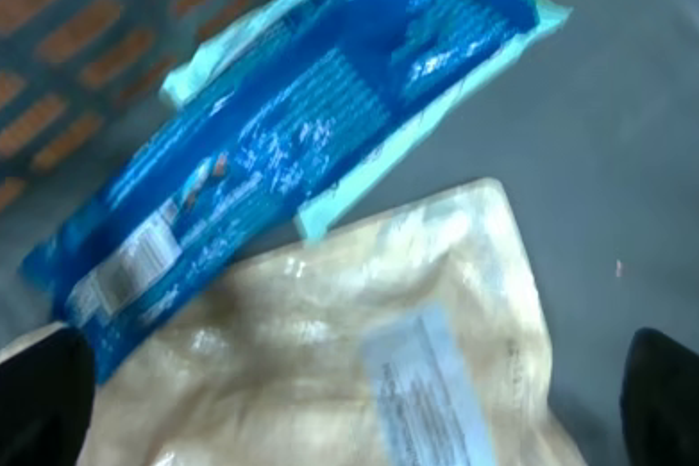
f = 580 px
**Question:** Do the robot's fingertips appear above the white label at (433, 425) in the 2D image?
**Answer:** Yes.

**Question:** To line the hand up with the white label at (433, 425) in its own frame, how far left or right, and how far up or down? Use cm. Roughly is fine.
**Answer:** Move the gripper 3 cm to the right and 9 cm down.

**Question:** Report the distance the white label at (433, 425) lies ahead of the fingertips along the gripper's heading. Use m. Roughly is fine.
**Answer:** 0.06 m or so.

